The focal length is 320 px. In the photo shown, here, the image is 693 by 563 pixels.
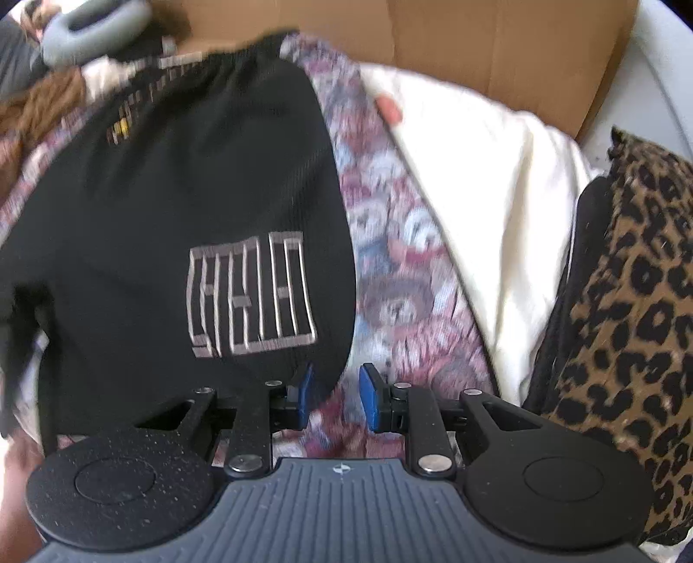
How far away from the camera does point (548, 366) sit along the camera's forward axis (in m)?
0.151

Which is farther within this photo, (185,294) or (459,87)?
(459,87)

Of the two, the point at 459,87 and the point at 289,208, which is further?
the point at 459,87

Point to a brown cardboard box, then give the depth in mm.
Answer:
(497,47), 201 mm

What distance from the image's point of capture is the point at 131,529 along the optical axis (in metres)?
0.032

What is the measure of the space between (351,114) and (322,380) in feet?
0.691

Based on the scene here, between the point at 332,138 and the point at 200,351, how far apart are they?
0.183 meters

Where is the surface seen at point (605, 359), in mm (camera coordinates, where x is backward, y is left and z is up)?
(-113, -123, -31)

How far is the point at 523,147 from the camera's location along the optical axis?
20.6 cm

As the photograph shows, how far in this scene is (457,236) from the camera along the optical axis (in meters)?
0.189

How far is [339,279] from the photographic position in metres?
0.187

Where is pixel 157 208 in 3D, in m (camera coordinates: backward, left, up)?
(-0.224, 0.151, 0.070)

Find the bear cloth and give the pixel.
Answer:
(390, 277)

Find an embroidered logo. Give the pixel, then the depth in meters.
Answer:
(251, 295), 0.187 meters

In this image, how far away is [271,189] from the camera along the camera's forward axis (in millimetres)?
219

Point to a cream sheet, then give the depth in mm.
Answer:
[484, 195], 196 mm

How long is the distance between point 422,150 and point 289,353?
172mm

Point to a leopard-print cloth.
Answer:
(627, 303)

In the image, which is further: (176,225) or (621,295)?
(176,225)

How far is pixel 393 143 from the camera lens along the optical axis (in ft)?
0.749

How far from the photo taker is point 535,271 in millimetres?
178

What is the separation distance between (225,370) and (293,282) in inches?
2.56

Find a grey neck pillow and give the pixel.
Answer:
[87, 26]
